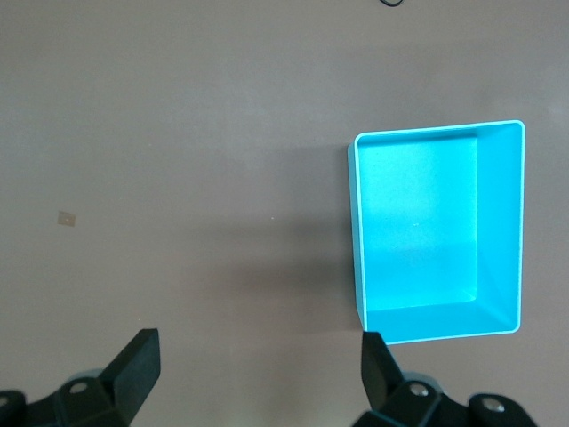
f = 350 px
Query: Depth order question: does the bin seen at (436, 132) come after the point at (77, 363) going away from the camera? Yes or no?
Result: No.
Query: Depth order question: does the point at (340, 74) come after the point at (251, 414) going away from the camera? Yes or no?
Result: No.
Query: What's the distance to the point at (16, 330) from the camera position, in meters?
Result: 0.617
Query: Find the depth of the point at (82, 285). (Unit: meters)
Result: 0.607
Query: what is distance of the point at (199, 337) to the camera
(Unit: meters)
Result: 0.625
